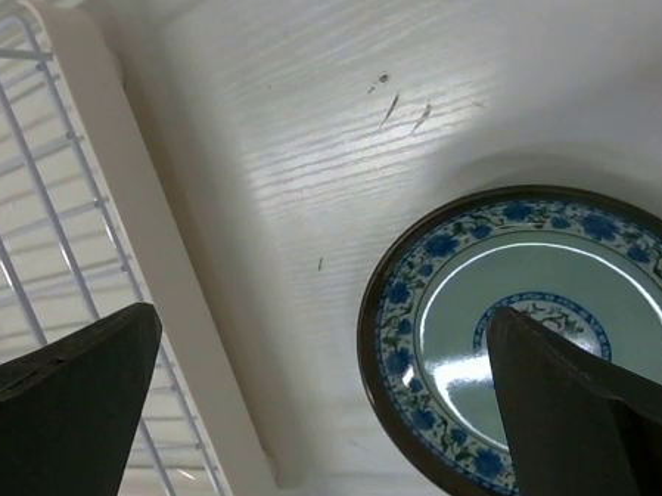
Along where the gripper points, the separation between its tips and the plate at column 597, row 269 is 0.050 m.
